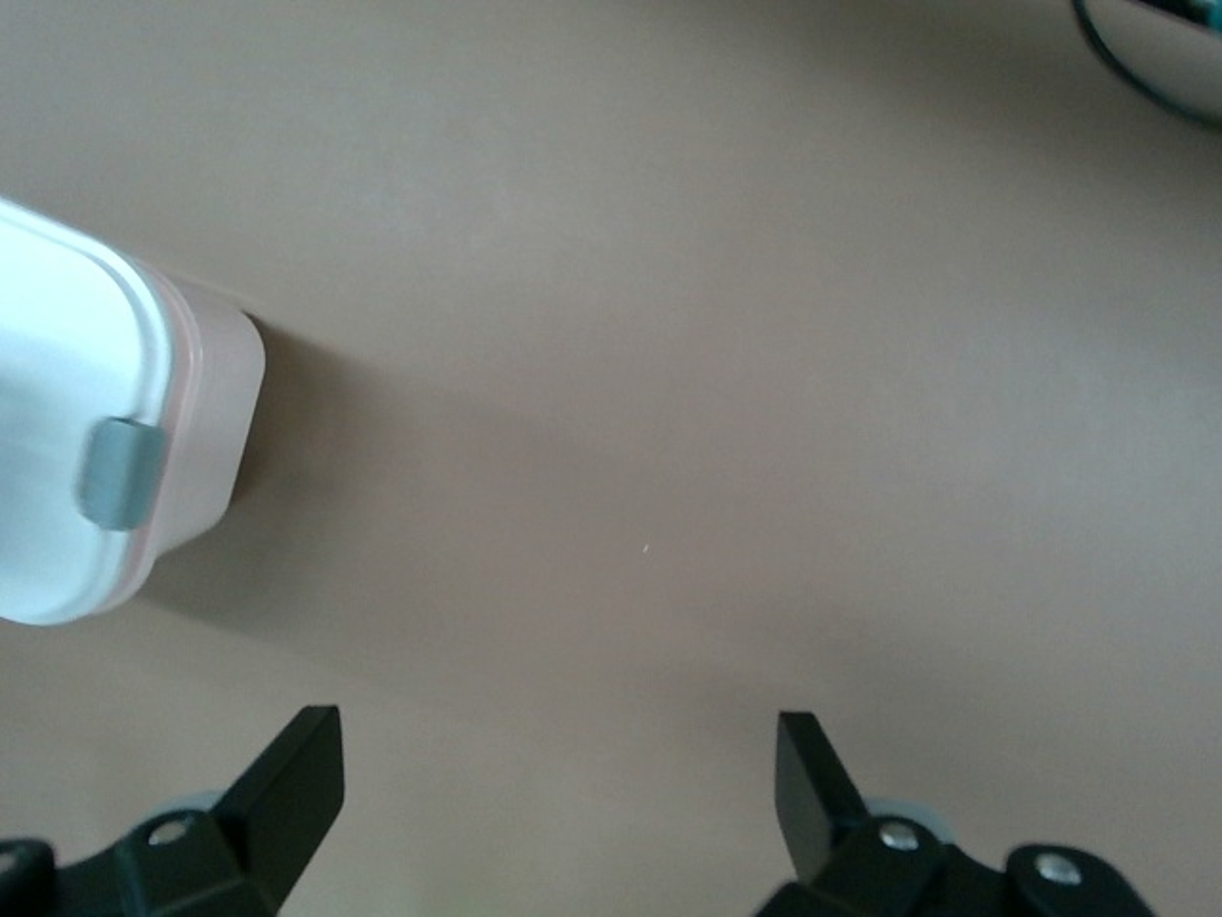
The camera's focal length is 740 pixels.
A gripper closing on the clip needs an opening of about 5cm.
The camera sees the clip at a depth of 45cm.
